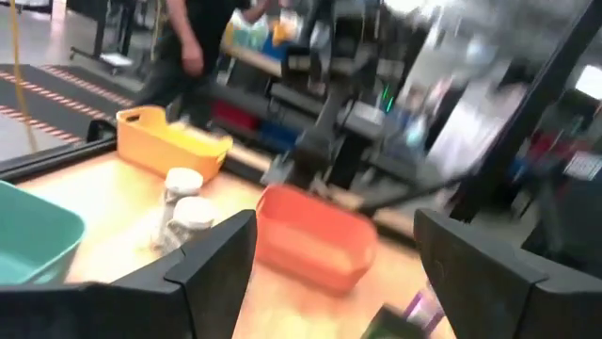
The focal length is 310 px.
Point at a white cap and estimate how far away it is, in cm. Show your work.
Location: (184, 179)
Edge pixels: (165, 181), (202, 181)
Size in pixels = 202 - 165 = 37 px
Real size ≈ 4.6 cm
Distance = focal length · real size / size in pixels = 310 · 4.6 / 37 = 38.5 cm
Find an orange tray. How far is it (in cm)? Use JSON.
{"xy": [318, 239], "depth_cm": 59.2}
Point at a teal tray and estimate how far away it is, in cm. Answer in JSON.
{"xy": [42, 229], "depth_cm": 30.9}
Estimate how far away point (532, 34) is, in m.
3.049
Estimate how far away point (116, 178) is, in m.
0.518
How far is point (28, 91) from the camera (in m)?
2.433
